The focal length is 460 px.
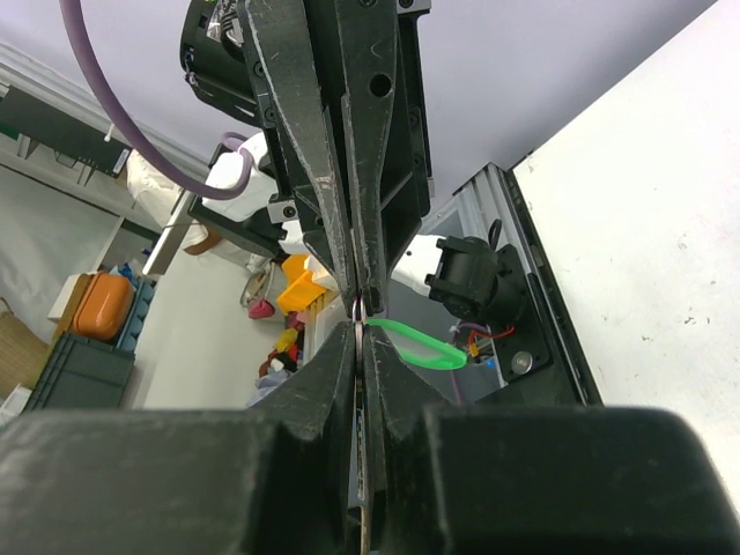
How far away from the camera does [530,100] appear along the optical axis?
0.698 metres

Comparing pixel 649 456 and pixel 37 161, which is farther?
pixel 37 161

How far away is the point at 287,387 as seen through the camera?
0.090 meters

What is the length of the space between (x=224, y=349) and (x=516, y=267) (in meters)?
2.438

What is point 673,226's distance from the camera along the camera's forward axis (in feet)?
1.593

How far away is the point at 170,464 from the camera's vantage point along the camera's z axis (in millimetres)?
31

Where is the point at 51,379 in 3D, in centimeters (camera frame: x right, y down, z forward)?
(-138.7, 45.6, 197.4)

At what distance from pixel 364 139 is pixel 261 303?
2.842 m

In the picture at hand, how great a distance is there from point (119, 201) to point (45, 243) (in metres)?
0.510

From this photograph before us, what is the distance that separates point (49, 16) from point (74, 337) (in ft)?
6.438

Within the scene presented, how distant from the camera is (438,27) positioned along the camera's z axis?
616 mm

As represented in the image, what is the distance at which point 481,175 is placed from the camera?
31.52 inches

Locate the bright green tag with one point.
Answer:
[412,333]

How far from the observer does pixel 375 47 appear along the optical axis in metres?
0.166

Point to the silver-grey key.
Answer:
(362, 463)

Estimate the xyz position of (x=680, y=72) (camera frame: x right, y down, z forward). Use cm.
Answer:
(38.9, -25.3, 55.9)

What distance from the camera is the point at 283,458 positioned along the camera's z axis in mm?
42

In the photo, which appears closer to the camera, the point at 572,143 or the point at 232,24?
the point at 232,24

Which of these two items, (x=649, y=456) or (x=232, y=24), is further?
(x=232, y=24)
